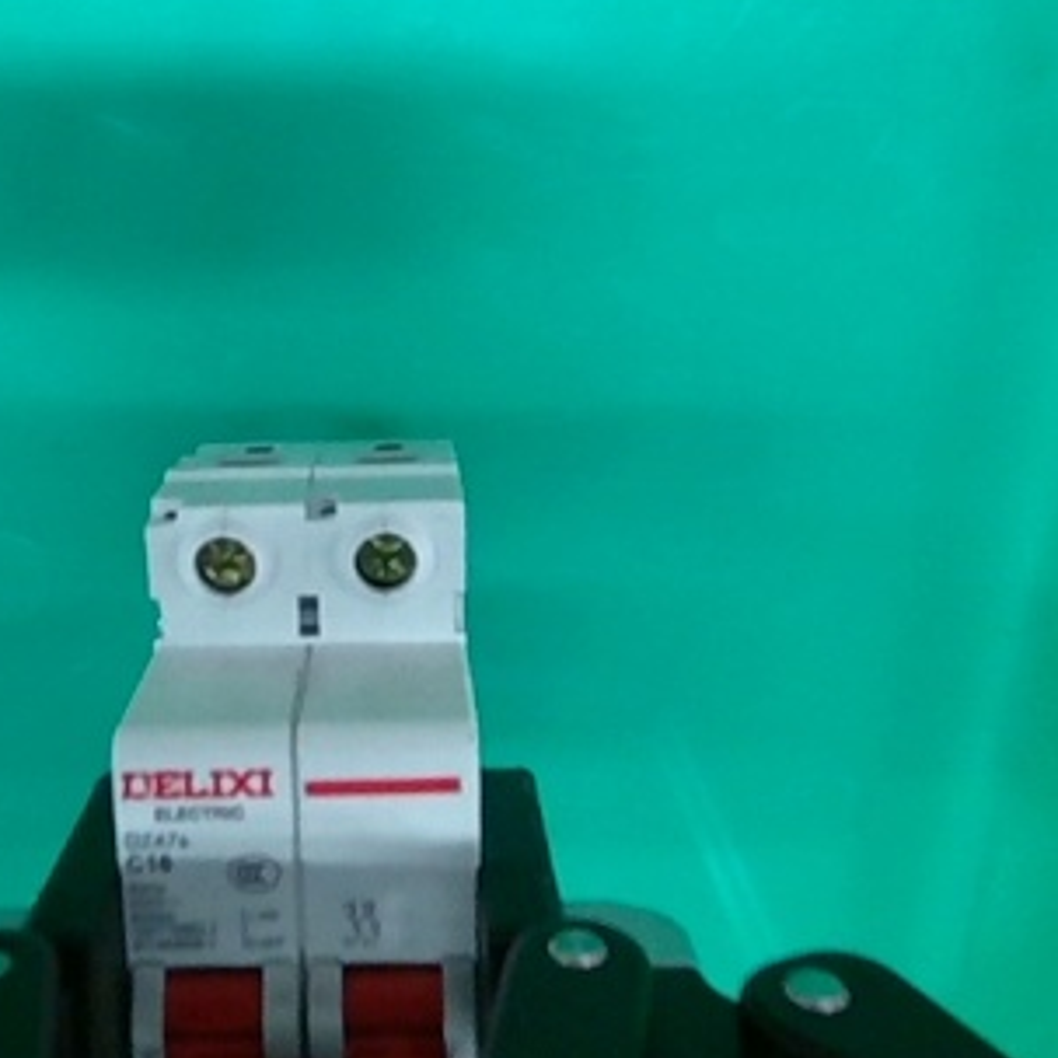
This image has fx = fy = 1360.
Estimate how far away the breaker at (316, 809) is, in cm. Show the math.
Real size ~ 3.6 cm
Endpoints: (118, 814), (481, 806)
Size in the image = sqrt((481 - 118)**2 + (814 - 806)**2) = 363 px
Depth = focal length * real size / size in the image = 1360 * 3.6 / 363 = 13.5 cm
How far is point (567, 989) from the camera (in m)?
0.111
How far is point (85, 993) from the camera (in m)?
0.122
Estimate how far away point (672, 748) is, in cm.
22.9
